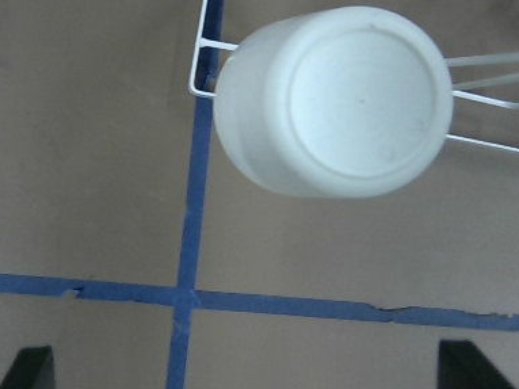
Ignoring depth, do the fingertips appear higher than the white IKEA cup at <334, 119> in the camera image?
No.
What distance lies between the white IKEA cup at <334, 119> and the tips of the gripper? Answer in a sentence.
The gap between the jaw tips and the white IKEA cup at <334, 119> is about 7.1 centimetres.
